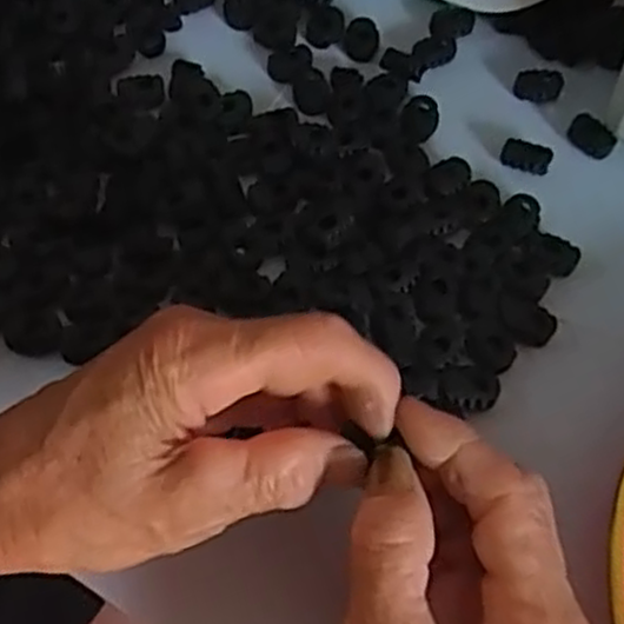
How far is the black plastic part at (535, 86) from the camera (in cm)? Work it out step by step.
Endpoints: (512, 86), (564, 86)
Physical span ≈ 2.5 cm
Span in the image = 564 - 512 = 52 px
Focal length ≈ 850 px
Distance from the camera = focal length * physical span / span in the image = 850 * 2.5 / 52 = 40.9 cm
